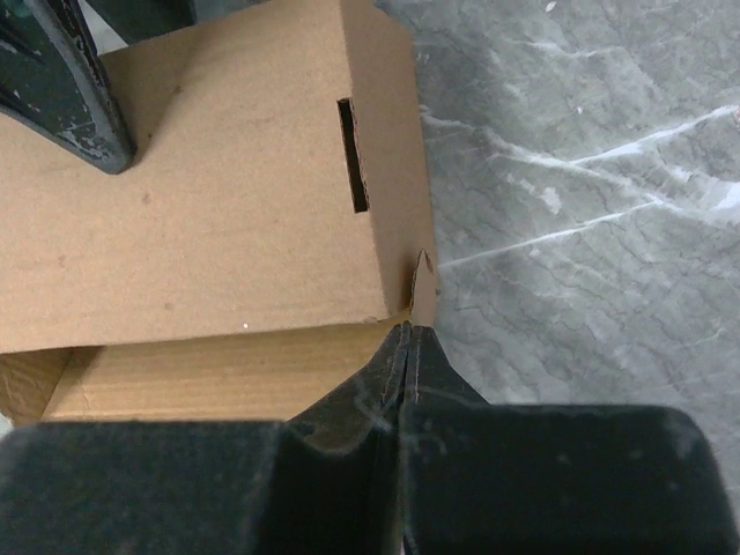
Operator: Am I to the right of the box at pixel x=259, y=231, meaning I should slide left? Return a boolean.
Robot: true
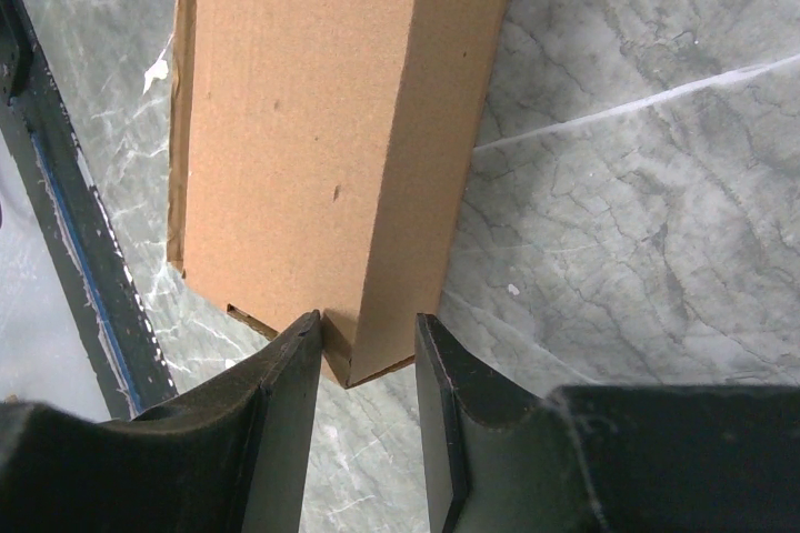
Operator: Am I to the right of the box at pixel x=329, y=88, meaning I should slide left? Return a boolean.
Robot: true
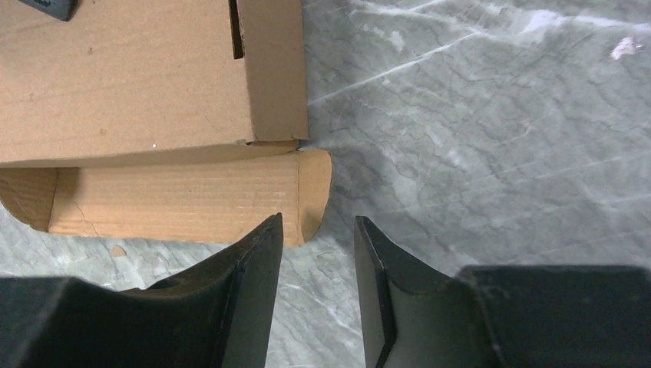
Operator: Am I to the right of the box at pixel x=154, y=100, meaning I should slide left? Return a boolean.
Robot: true
